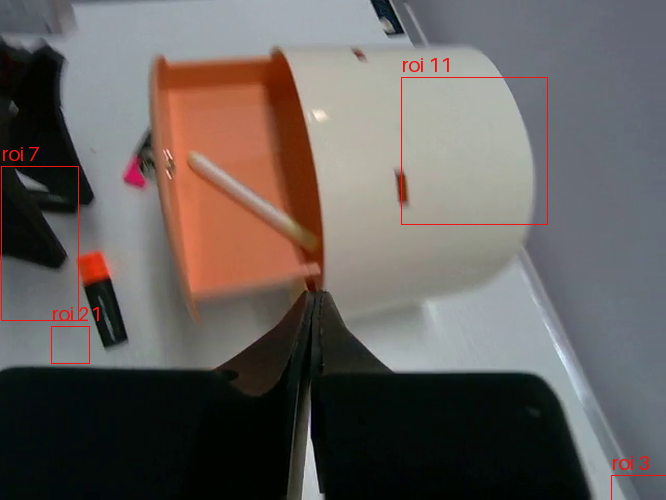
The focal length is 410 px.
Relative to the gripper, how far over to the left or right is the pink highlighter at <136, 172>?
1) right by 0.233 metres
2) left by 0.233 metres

2) left by 0.233 metres

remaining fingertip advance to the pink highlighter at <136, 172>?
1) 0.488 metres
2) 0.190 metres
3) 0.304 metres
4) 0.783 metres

3) 0.304 metres

